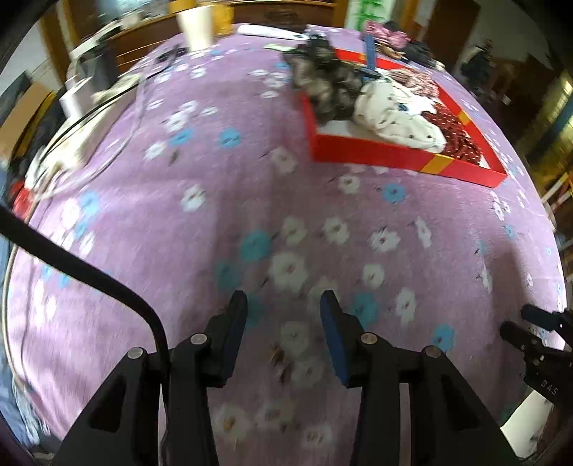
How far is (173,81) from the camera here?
23.7 centimetres

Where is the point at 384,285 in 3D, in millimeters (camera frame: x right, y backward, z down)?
(67, -136, 31)

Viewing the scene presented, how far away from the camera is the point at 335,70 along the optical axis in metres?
0.168

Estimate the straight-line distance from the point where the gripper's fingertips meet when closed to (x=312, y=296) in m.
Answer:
0.017

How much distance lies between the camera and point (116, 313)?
116 millimetres

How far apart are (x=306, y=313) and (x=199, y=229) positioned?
0.090 meters

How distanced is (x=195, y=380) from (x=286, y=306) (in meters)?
0.078

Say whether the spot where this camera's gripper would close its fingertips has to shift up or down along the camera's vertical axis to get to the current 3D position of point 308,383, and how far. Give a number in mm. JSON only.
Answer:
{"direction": "down", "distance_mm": 50}

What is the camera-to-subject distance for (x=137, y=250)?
136 mm

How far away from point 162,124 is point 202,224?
0.148m

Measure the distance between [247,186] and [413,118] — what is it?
0.152 metres

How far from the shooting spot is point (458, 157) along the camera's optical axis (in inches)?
6.62

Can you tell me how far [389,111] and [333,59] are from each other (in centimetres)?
8.9

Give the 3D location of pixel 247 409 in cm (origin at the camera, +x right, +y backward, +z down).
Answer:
(-2.2, -10.0, 10.0)

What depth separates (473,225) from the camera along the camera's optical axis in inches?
6.37

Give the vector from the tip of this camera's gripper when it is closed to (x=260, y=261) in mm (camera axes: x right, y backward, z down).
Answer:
(-15, -8, -21)

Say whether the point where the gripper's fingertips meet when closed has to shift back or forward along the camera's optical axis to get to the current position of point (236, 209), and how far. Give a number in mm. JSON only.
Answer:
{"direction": "forward", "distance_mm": 22}

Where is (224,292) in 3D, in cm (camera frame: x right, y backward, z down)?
(-3.7, -12.9, 3.2)

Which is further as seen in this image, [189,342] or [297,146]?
[297,146]

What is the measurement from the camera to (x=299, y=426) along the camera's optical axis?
0.097 meters

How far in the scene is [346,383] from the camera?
2.55 inches

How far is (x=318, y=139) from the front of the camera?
5.98 inches

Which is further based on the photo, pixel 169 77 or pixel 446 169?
pixel 169 77

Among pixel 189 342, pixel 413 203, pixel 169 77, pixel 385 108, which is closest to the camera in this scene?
pixel 189 342

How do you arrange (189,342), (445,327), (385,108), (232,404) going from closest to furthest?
(189,342) < (232,404) < (445,327) < (385,108)

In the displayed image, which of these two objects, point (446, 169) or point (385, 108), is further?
point (446, 169)

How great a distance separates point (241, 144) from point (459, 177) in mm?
233
